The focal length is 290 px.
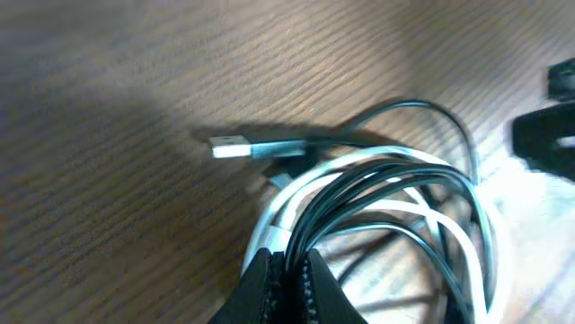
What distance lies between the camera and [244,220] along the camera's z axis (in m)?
0.113

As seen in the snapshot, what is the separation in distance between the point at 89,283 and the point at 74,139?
0.047m

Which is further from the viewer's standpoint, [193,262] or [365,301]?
[365,301]

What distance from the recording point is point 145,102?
10.5cm

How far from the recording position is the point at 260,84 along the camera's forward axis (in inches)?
4.81

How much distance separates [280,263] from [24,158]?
0.086 m

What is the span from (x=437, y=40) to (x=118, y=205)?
17.7 cm

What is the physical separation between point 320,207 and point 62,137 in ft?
0.296

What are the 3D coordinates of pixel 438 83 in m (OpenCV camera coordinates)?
(0.083, -0.044, 0.160)

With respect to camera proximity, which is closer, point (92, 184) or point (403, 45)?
point (92, 184)

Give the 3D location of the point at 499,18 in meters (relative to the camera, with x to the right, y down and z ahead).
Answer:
(0.136, -0.094, 0.187)

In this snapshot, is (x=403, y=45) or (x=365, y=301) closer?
(x=365, y=301)

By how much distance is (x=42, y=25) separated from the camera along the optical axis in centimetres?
9.7

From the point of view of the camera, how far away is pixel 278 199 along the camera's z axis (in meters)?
0.114

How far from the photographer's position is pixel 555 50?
0.206m

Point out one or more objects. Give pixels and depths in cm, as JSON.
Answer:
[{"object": "USB plug", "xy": [232, 147], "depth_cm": 11.3}]

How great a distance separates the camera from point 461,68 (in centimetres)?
16.8

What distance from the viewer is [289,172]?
121 millimetres
